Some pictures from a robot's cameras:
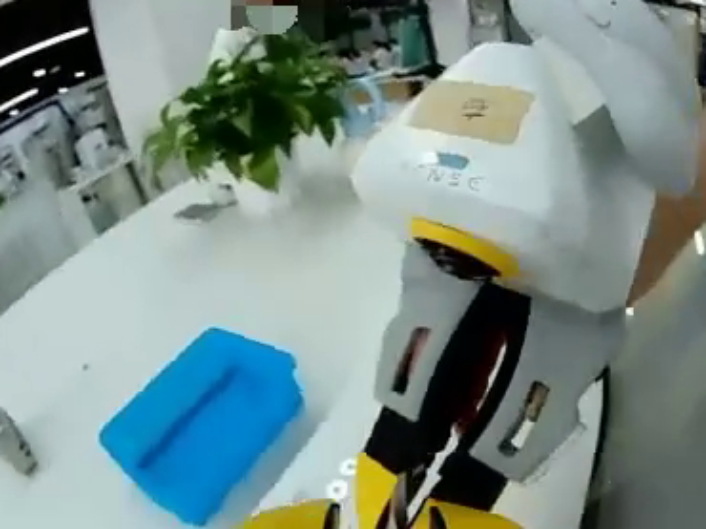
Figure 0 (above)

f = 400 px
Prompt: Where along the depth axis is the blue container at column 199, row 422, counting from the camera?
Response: 34.7 cm

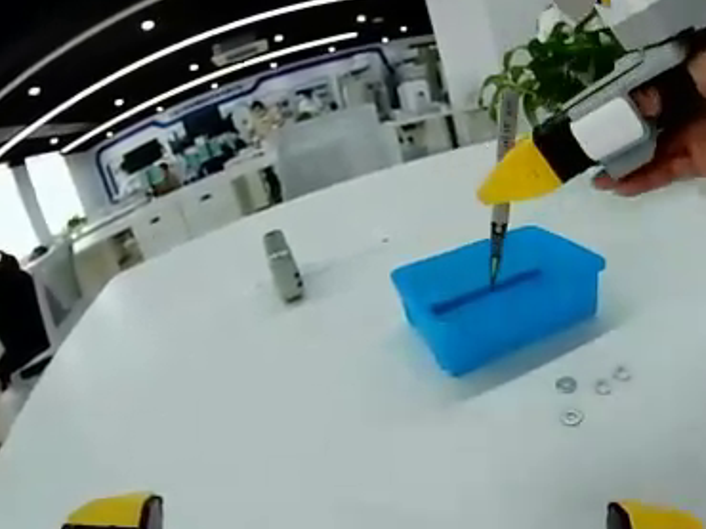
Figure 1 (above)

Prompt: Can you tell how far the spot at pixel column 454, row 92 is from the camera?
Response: 371.1 cm

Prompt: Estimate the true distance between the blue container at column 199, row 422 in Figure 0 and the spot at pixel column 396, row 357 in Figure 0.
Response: 28.5 cm

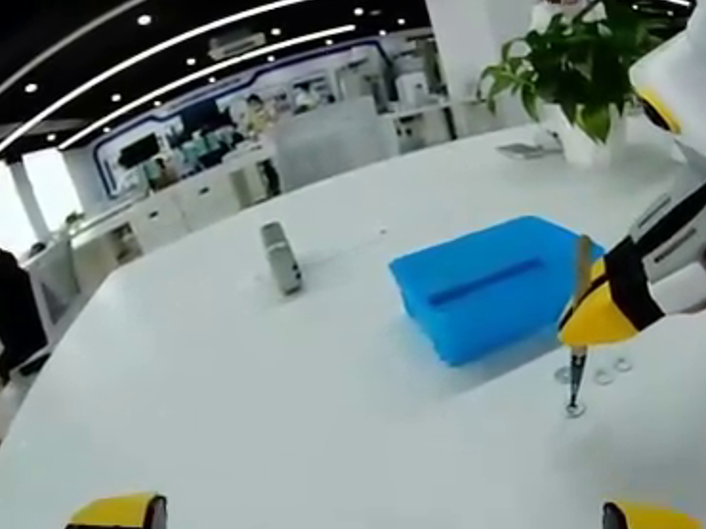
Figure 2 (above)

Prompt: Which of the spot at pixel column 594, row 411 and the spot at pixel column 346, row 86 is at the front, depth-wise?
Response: the spot at pixel column 594, row 411

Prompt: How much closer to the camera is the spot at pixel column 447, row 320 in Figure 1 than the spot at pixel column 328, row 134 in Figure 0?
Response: 35.5 cm

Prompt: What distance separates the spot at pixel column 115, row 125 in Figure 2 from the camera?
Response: 508.9 cm

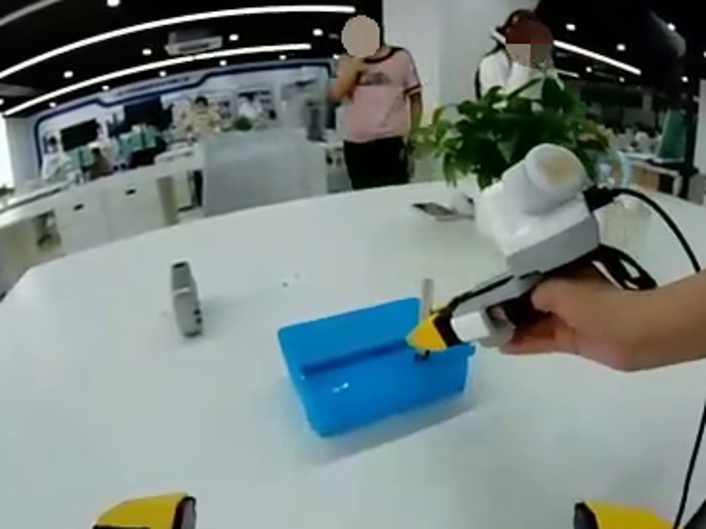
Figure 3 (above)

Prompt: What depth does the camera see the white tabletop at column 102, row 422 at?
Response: 35.4 cm

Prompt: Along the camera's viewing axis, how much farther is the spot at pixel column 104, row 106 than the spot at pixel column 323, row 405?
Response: 440.4 cm

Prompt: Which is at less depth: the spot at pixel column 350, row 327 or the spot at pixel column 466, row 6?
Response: the spot at pixel column 350, row 327

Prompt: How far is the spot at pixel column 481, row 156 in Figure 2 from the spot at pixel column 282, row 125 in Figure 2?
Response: 105.3 cm

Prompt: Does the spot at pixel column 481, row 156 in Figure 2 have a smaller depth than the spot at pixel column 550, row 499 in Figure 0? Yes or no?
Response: no

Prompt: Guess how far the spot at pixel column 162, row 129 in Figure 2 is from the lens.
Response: 520.9 cm

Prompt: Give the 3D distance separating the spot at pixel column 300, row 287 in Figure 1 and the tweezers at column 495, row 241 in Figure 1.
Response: 33.3 cm

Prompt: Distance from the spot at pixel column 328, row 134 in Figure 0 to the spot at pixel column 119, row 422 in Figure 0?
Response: 59.9 cm

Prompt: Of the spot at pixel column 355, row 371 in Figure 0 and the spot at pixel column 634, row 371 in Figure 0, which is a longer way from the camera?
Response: the spot at pixel column 355, row 371 in Figure 0

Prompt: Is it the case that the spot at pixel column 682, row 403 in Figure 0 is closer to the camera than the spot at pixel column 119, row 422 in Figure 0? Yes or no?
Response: yes

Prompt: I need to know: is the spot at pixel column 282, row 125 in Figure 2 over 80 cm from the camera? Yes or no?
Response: yes

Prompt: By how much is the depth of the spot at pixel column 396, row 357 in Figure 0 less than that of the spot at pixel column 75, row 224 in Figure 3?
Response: 216.6 cm

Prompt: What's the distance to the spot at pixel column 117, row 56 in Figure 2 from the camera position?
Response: 388.8 cm

